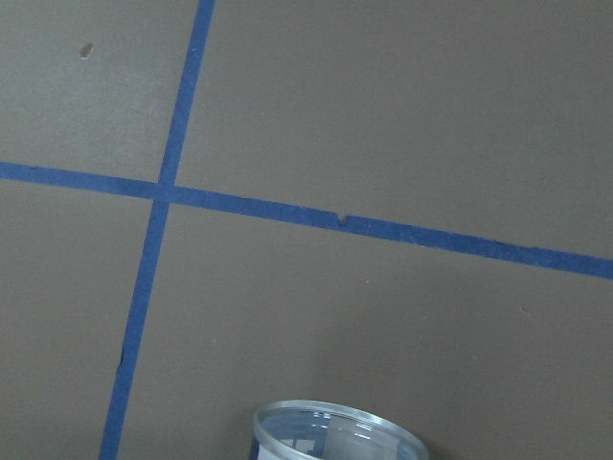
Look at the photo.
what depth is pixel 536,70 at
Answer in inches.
About 9.6in
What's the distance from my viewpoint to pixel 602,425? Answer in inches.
About 8.7in
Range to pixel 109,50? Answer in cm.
About 27.2cm
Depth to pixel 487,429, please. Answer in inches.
About 8.9in
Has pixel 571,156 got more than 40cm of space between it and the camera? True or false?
False
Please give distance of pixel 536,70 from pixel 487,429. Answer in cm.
About 19.4cm
